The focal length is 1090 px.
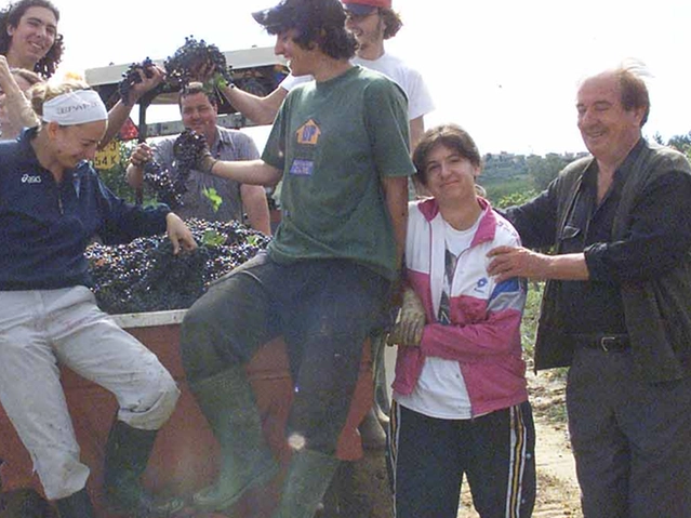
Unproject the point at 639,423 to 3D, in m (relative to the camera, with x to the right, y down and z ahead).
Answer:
(0.94, 0.53, 3.58)

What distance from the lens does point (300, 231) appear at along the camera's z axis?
11.4 ft

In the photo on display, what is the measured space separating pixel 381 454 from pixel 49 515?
4.20 ft

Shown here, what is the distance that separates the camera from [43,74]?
477cm

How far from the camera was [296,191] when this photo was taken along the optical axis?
3506 mm

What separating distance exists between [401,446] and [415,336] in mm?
356

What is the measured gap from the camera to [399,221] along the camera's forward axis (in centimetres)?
348

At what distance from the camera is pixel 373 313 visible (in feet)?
11.3

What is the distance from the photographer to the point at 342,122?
11.3 ft

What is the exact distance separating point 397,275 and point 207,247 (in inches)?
27.7

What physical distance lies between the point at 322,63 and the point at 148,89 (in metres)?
0.75

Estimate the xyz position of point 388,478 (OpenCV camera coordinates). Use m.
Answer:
(0.16, 0.80, 3.96)

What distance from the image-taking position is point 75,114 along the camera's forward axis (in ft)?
11.2

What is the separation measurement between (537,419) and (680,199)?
5.43 m

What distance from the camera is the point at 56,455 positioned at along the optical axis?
10.7 feet

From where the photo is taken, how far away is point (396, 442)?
3.51 m

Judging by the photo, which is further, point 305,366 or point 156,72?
point 156,72

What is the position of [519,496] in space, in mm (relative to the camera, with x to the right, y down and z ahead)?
(536, 737, 3411)

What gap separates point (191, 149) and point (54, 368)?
3.29 feet

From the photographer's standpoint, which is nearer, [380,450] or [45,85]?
[45,85]

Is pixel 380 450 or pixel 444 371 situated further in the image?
pixel 380 450
